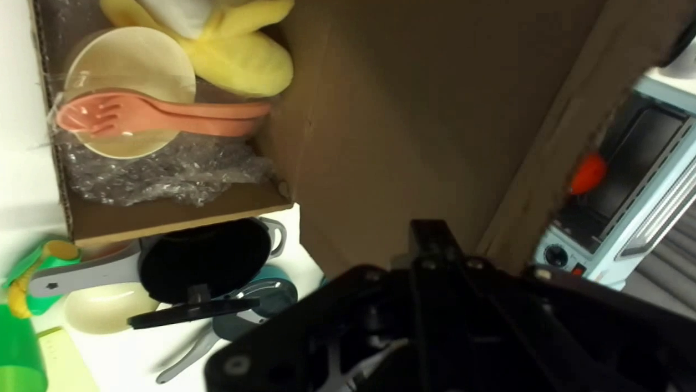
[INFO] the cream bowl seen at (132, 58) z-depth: 243 mm
